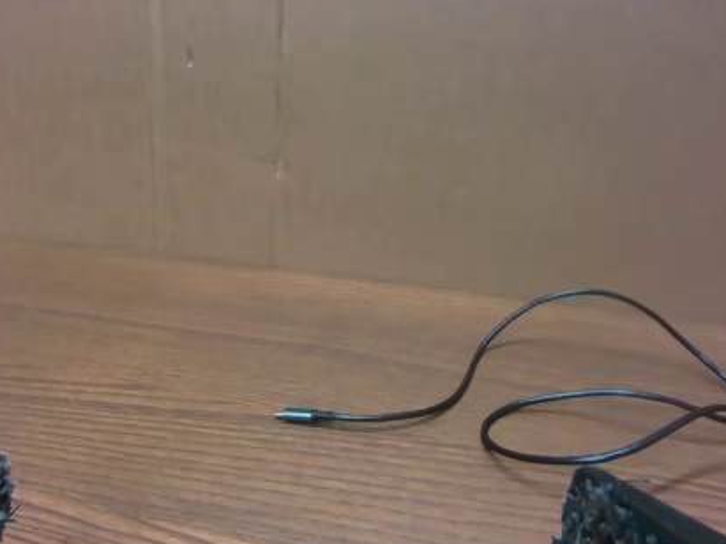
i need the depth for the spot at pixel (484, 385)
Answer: Depth: 47.4cm.
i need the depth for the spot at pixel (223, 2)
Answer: Depth: 56.3cm.
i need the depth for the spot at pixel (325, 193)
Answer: Depth: 61.9cm.
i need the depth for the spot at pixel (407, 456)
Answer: Depth: 38.8cm.
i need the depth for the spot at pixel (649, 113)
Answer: Depth: 54.9cm.
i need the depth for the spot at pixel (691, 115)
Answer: Depth: 54.5cm.
